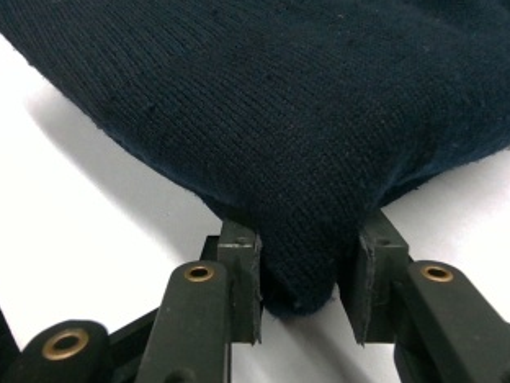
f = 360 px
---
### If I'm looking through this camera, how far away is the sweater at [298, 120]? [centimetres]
Around 8.3 centimetres.

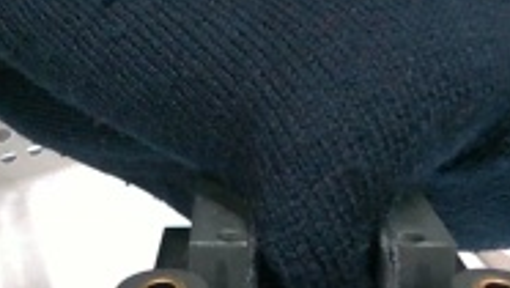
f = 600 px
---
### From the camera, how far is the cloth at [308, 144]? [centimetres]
Around 8.2 centimetres.

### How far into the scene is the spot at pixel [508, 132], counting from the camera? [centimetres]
Around 9.2 centimetres.

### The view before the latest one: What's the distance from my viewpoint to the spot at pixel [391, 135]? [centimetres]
Around 8.1 centimetres.

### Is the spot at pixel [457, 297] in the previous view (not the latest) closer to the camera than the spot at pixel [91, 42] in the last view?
Yes.

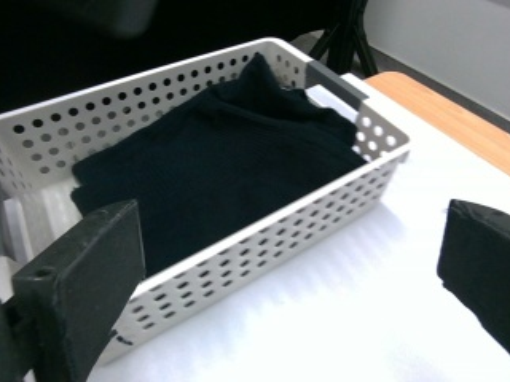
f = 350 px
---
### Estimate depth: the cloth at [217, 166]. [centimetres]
Around 31.4 centimetres.

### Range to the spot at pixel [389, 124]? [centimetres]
Around 28.0 centimetres.

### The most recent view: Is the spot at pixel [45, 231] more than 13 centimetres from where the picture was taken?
Yes.

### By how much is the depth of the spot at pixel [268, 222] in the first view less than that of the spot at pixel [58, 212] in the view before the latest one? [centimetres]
25.3 centimetres.

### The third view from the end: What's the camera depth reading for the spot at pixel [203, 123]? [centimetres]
Around 8.6 centimetres.

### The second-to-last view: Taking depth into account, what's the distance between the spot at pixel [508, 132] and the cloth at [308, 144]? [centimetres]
Around 3.3 centimetres.

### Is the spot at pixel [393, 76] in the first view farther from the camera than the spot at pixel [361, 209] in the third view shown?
No.

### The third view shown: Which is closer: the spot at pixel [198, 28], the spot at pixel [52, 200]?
The spot at pixel [52, 200].

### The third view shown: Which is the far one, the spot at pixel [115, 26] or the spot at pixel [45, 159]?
The spot at pixel [45, 159].

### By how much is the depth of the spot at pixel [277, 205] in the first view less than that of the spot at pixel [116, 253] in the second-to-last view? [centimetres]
23.7 centimetres.

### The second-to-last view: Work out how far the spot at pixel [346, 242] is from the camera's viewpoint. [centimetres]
Around 8.0 centimetres.

